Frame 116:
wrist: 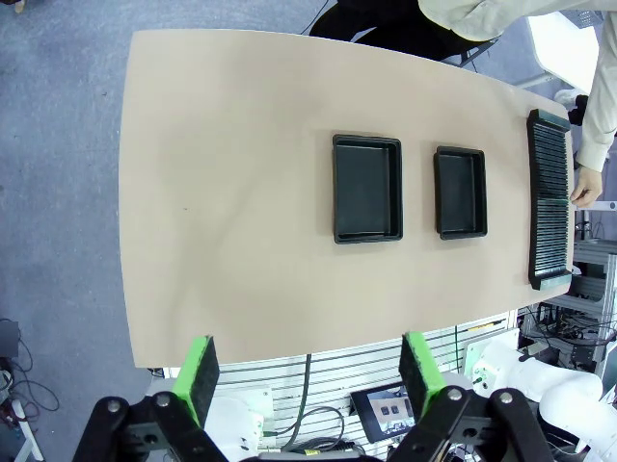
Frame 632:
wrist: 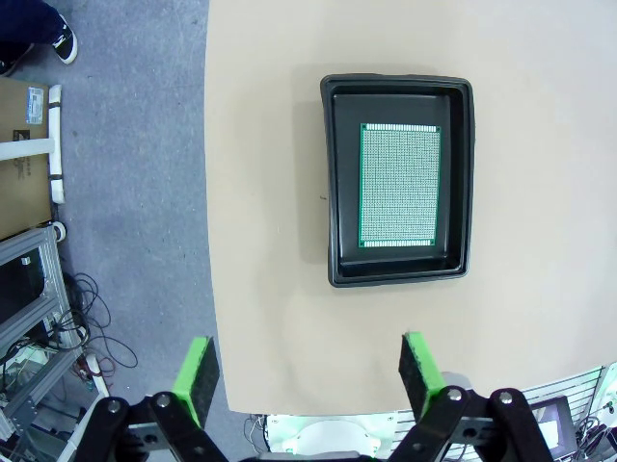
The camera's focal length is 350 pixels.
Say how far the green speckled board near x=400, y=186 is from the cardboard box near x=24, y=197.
Approximately 137.8 centimetres.

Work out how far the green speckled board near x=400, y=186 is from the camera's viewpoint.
Approximately 32.4 centimetres.

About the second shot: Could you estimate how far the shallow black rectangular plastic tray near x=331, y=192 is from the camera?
Approximately 29.2 centimetres.

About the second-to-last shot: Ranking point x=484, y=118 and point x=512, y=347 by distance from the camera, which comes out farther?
Point x=512, y=347.

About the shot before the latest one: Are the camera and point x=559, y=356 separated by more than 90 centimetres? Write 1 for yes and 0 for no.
1

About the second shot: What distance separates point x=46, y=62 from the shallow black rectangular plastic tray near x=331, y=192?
Approximately 152.7 centimetres.

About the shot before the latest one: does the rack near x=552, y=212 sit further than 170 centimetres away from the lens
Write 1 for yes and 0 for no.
0

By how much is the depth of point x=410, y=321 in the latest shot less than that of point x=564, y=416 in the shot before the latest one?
20.8 centimetres.

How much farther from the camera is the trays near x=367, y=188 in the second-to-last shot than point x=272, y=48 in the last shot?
34.7 centimetres.

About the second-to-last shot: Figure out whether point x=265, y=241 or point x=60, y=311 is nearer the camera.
Point x=265, y=241.

